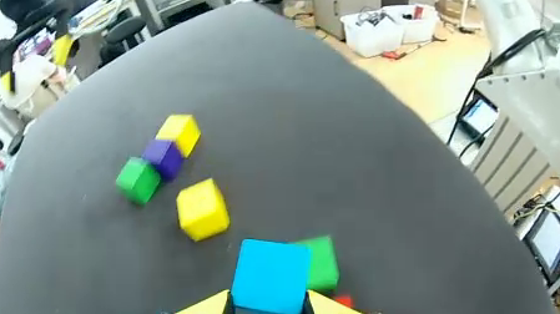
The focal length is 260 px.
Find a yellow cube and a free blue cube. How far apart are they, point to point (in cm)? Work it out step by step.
Yellow cube: pixel (203, 219), depth ≈ 20.2 cm
Free blue cube: pixel (271, 275), depth ≈ 11.7 cm
Difference across the image ≈ 5.5 cm
Depth difference = 20.2 - 11.7 = 8.5 cm
Total distance = √(difference across the image² + depth difference²) = √(5.5² + 8.5²) = 10.1 cm
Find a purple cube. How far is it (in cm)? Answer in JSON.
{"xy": [162, 152], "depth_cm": 24.3}
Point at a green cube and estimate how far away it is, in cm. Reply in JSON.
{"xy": [137, 180], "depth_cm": 23.4}
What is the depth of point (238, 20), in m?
0.450
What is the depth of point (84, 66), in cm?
185.0
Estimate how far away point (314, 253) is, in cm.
16.8
